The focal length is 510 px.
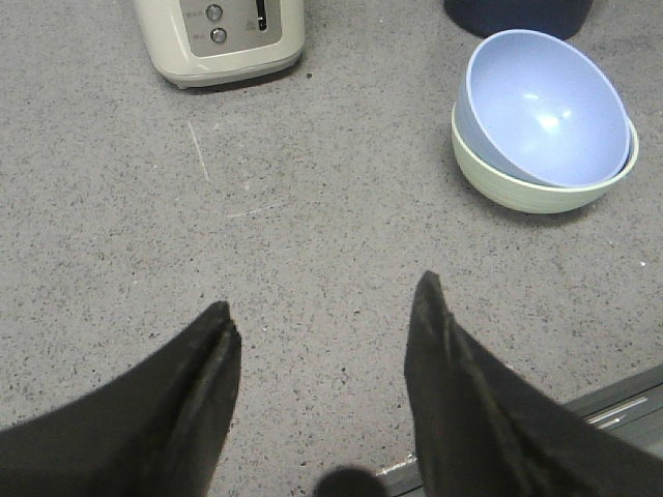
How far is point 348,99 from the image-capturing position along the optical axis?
48.7 cm

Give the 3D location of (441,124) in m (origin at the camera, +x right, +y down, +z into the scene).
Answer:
(0.100, -0.092, 0.464)

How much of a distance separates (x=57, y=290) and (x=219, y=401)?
30.9 cm

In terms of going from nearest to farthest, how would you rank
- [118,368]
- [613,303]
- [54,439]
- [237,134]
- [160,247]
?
[54,439] → [118,368] → [613,303] → [160,247] → [237,134]

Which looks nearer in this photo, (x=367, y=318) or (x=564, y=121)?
(x=367, y=318)

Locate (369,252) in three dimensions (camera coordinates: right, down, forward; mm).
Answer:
(27, 20, 376)

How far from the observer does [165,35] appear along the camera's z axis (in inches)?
17.30

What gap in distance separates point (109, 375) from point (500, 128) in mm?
338

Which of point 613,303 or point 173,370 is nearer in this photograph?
point 173,370

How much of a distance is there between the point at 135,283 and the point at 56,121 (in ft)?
0.684

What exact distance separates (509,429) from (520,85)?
0.391m

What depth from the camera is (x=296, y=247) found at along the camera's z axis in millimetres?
378

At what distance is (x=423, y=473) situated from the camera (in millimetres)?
108

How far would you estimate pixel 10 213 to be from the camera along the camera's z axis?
1.316 ft

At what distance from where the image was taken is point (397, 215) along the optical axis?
397 millimetres

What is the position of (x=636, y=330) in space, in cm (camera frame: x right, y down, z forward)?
(19.9, 6.9, 33.6)

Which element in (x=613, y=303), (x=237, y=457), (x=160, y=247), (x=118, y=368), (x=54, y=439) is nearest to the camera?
(x=54, y=439)

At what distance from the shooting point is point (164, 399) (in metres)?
0.076

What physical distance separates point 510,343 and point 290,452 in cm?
15.4

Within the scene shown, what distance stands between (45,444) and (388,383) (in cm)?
26.9

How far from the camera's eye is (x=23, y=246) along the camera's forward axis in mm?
381

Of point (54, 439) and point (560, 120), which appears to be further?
point (560, 120)

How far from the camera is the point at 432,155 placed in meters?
0.439
